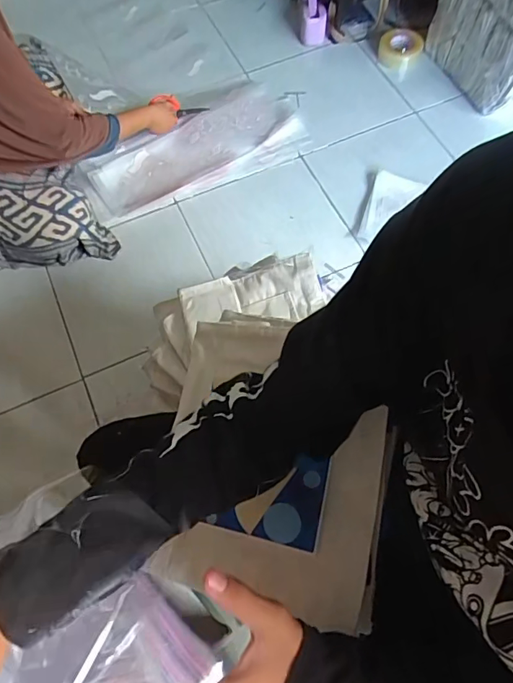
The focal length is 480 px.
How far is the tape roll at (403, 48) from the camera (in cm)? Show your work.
Edge pixels: (378, 48), (423, 48)
Real size ≈ 13.7 cm
Size in pixels = 423 - 378 = 45 px
Distance from the camera = focal length * real size / size in pixels = 480 * 13.7 / 45 = 146.1 cm
